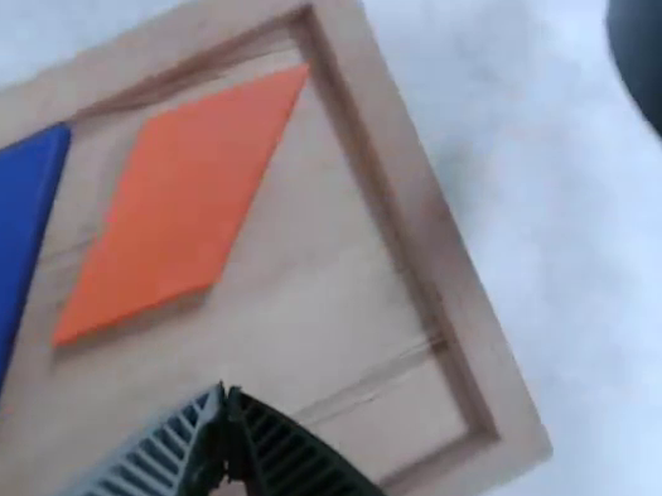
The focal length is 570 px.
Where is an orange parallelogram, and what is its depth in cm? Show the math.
Pixel: (192, 173)
Endpoints: (120, 178), (237, 229)
Apparent size = √((237 − 120)² + (229 − 178)²) = 128 px
Physical size ≈ 2.6 cm
Depth = focal length × physical size ÷ apparent size = 570 × 2.6 ÷ 128 = 11.6 cm
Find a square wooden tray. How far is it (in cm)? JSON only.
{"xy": [349, 316], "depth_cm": 12.6}
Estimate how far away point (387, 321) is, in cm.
12.7
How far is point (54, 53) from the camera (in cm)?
11.6
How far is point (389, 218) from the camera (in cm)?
12.4
